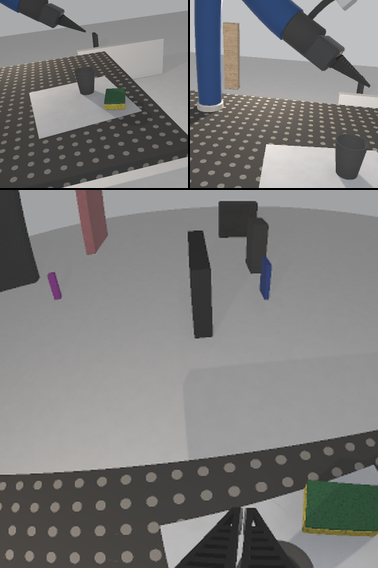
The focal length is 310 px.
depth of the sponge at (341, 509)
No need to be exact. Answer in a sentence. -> The camera is 0.3 m from the sponge at (341, 509).
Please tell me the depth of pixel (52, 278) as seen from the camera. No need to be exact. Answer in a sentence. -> The camera is 2.0 m from pixel (52, 278).
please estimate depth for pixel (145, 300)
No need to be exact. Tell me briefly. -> About 2.0 m.
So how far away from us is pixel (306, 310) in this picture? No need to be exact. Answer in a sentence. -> Pixel (306, 310) sits about 1.7 m away.
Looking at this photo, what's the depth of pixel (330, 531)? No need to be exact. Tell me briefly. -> Roughly 0.3 m from the viewpoint.
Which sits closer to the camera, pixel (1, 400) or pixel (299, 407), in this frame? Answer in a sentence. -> It's pixel (299, 407).
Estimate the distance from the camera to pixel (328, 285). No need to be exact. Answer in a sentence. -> It's about 2.0 m away.
